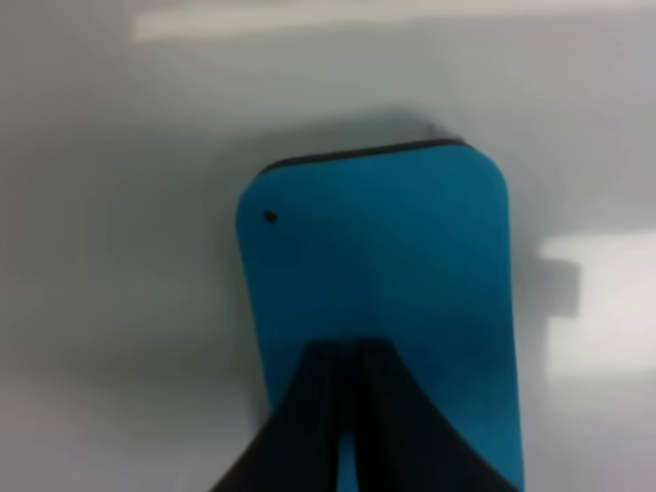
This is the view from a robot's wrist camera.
(1) How much more remote from the camera is the spot at pixel (95,340) than the spot at pixel (268,31)? (Unit: cm) Round it. Return JSON.
Solution: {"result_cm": 2}
(2) Can you tell how far the spot at pixel (593,354) is from the camera? (Unit: cm) Round it. Return JSON.
Solution: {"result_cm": 13}
(3) Along the viewing direction, how far away is the spot at pixel (83,407)? (Unit: cm) Round it. Return JSON.
Solution: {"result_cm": 14}
